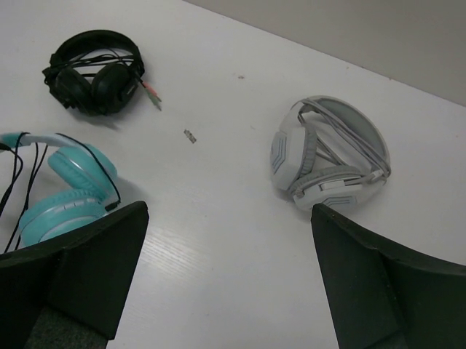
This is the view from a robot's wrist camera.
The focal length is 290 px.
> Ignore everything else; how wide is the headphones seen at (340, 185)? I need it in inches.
6.8 in
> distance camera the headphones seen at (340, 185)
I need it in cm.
38.8 cm
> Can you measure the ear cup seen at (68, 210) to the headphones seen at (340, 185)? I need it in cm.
33.8 cm
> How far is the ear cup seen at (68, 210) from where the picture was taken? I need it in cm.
32.1 cm
